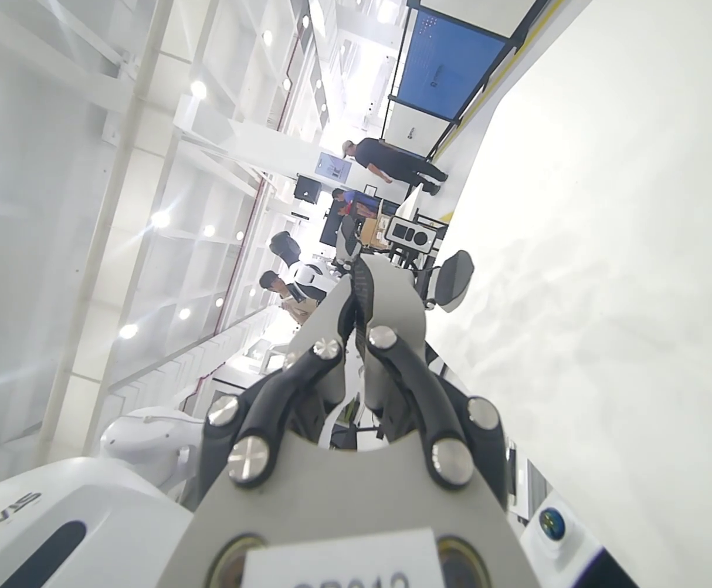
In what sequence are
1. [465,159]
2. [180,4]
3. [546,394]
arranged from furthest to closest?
[180,4]
[465,159]
[546,394]

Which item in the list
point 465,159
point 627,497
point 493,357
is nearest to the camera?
point 627,497

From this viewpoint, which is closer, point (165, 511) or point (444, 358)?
point (165, 511)

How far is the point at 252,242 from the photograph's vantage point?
5.792m

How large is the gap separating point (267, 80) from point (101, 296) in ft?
15.381

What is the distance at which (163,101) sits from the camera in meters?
3.417

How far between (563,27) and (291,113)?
475.6 centimetres

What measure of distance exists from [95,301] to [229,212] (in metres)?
2.557

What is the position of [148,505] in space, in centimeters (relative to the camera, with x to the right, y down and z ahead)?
(-22.9, 23.3, 31.0)

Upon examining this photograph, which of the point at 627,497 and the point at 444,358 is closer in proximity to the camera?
the point at 627,497

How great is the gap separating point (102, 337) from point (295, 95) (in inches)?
205.97

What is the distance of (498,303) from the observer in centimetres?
35.3

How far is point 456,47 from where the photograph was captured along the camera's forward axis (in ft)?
8.152

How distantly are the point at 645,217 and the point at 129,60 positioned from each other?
16.076 feet

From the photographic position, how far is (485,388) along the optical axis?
0.327 m

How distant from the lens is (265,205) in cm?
565.9

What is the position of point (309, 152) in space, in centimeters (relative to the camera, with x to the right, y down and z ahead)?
(-73.9, -238.0, 425.3)

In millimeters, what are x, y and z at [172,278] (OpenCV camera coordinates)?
(-3117, -295, 4526)

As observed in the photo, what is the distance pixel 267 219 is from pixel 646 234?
20.522 ft

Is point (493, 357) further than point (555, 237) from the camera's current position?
Yes

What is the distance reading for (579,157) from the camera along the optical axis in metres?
0.285

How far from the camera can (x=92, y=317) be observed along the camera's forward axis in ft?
11.788

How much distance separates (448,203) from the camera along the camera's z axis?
2.846 meters
